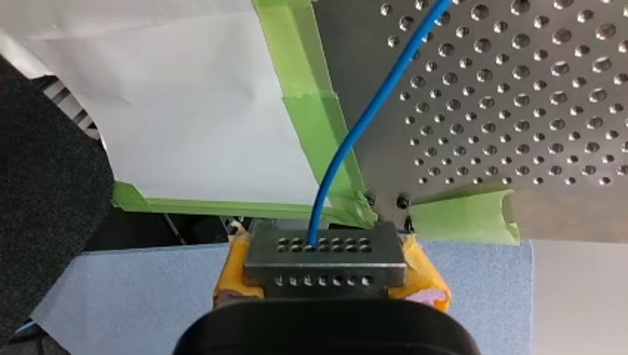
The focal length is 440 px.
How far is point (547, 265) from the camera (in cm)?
39.9
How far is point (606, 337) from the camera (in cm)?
47.0
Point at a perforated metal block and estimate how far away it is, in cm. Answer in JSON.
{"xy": [502, 116], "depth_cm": 28.9}
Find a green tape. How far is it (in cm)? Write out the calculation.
Location: (470, 218)
Edges: (416, 232), (510, 217)
Apparent span = √((510 - 416)² + (232 - 217)²) = 95 px
True span ≈ 7.5 cm
Depth = focal length · true span / apparent span = 440 · 7.5 / 95 = 34.7 cm
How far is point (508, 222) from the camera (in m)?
0.354
